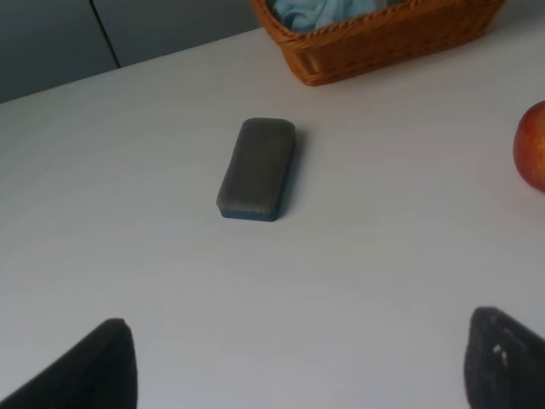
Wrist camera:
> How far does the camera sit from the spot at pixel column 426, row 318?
Roughly 15.7 in.
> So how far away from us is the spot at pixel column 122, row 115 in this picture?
Roughly 23.8 in.
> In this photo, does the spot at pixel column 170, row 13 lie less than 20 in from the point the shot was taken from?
No.
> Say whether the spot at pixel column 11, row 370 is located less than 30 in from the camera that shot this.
Yes.
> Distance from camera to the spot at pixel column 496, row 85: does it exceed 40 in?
No.
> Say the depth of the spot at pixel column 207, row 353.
Roughly 16.1 in.
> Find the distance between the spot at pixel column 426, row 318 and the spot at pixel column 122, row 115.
Roughly 16.0 in.
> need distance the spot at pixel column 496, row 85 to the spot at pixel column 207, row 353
Roughly 15.4 in.
